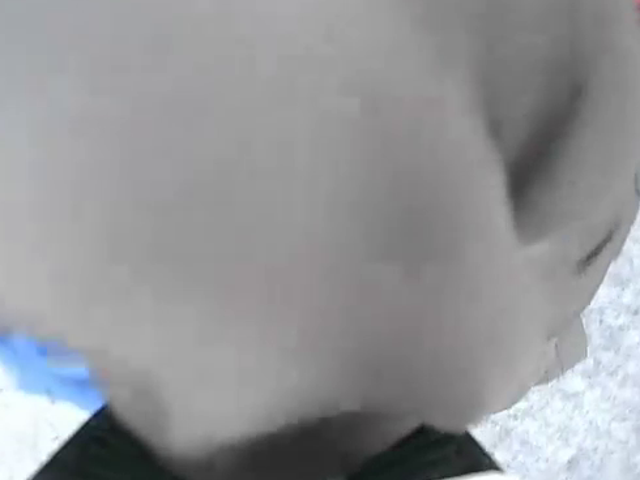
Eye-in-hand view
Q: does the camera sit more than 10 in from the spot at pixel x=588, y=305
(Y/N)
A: N
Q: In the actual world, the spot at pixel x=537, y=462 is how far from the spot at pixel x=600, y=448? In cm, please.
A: 2.6 cm
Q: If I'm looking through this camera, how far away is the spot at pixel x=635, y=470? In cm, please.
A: 26.5 cm
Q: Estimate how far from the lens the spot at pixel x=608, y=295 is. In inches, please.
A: 8.3 in
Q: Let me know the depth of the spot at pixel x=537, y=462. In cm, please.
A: 25.9 cm
